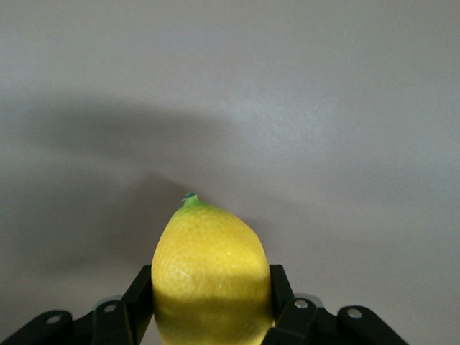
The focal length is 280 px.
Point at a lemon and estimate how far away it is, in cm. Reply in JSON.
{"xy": [211, 269], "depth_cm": 11.7}
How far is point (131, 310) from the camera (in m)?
0.12
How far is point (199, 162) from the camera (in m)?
0.20
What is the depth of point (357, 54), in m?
0.20
